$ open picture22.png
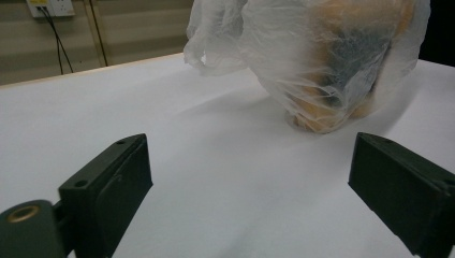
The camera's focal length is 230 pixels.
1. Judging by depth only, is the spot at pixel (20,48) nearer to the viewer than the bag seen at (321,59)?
No.
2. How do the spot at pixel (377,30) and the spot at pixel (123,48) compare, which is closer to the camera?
The spot at pixel (377,30).
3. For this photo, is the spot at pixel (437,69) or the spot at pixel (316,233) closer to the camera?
The spot at pixel (316,233).
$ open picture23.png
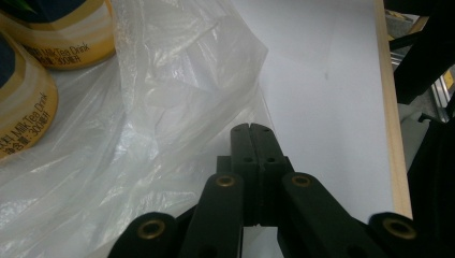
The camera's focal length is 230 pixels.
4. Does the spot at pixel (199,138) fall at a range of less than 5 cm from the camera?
No.
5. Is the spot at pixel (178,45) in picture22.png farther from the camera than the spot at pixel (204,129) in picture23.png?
Yes.
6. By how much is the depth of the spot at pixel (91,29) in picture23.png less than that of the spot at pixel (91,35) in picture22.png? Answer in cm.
118.9 cm.
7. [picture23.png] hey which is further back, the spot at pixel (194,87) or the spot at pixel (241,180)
The spot at pixel (194,87).
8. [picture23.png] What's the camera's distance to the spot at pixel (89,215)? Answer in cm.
9.4 cm.
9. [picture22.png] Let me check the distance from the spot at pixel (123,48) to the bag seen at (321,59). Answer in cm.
148.6 cm.
